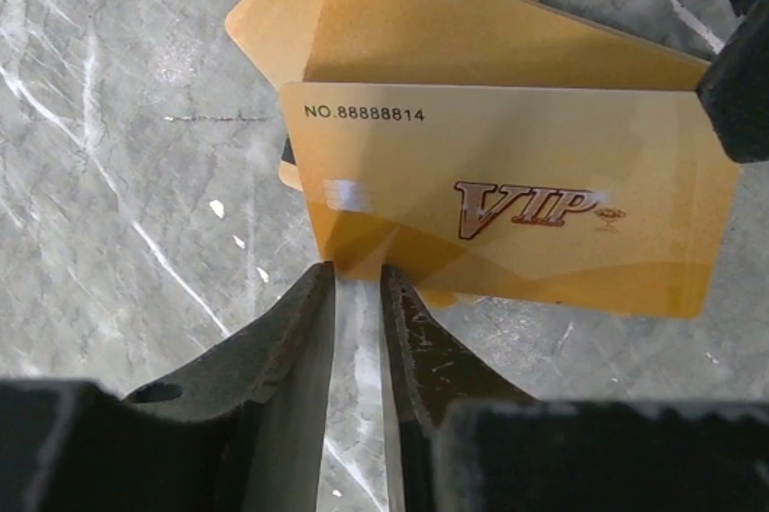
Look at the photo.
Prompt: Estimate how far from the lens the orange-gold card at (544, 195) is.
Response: Approximately 0.131 m.

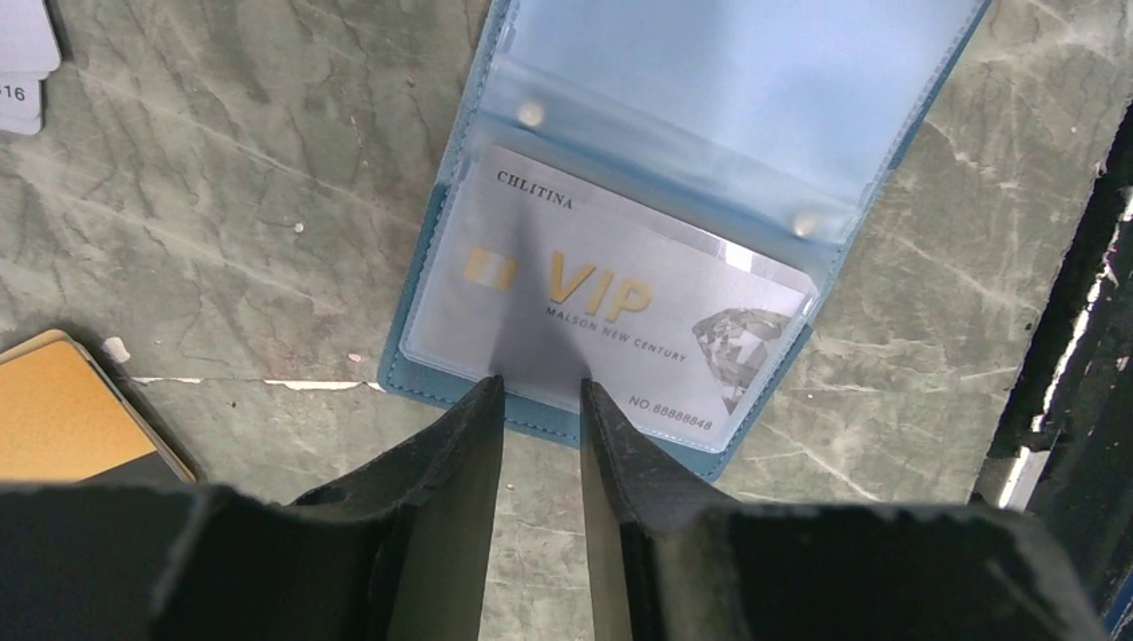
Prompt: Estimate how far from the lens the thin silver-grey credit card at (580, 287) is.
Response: Approximately 0.142 m.

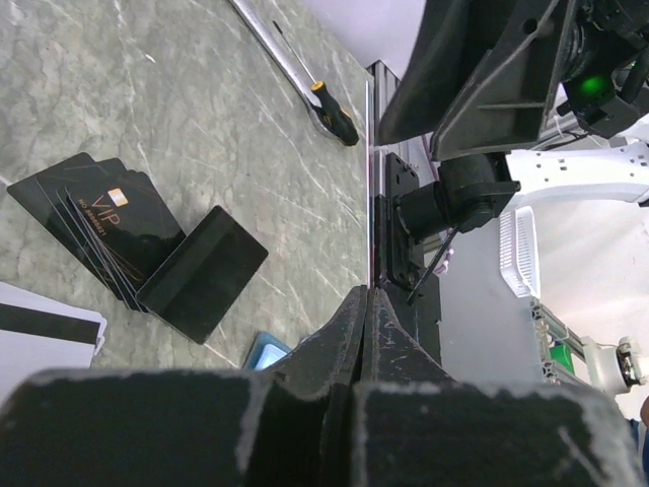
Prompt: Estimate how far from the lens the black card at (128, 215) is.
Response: Approximately 0.282 m.

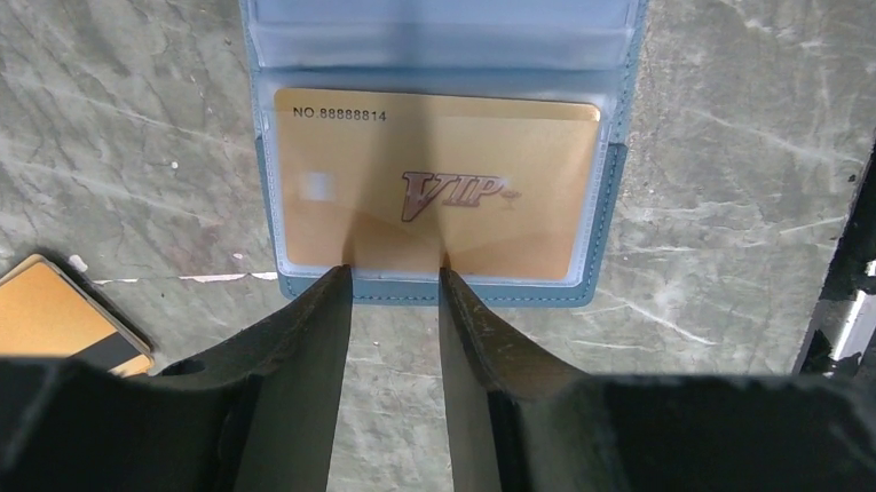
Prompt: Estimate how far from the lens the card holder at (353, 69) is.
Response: Approximately 0.127 m.

